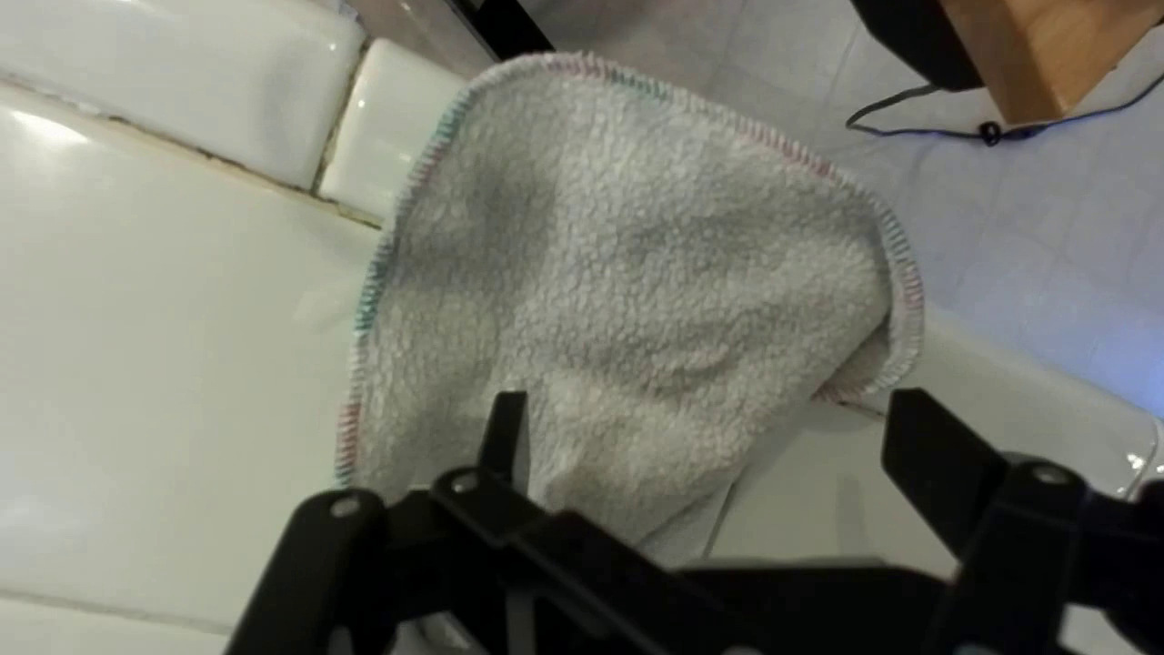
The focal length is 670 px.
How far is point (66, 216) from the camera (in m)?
0.144
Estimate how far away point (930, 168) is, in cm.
121.6
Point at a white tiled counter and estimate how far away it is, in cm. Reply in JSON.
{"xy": [172, 382], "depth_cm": 15.5}
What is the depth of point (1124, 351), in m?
1.417
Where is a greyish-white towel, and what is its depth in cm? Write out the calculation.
Location: (628, 265)
Edges: (376, 252), (908, 372)
Apparent size = √((908 - 376)² + (372 - 252)²) = 545 px
True size ≈ 14.7 cm
Depth = focal length · true size / apparent size = 670 · 14.7 / 545 = 18.1 cm
